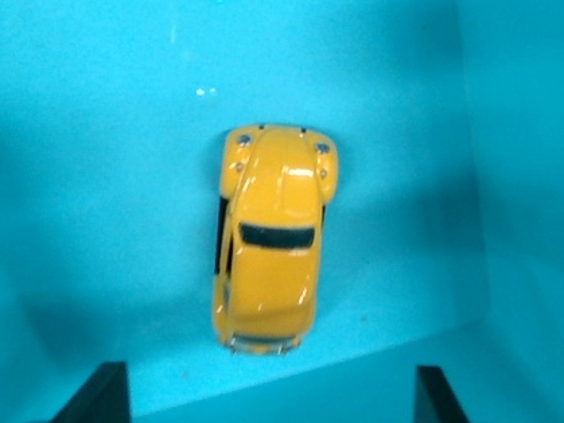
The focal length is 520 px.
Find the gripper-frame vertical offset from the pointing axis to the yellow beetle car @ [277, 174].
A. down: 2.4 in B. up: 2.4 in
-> B
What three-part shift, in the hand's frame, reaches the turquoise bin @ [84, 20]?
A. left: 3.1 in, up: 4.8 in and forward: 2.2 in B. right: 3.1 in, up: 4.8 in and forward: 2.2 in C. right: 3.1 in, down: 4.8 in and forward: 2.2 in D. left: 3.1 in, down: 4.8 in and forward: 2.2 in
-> A
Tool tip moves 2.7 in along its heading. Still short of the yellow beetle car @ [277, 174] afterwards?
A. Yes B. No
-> B
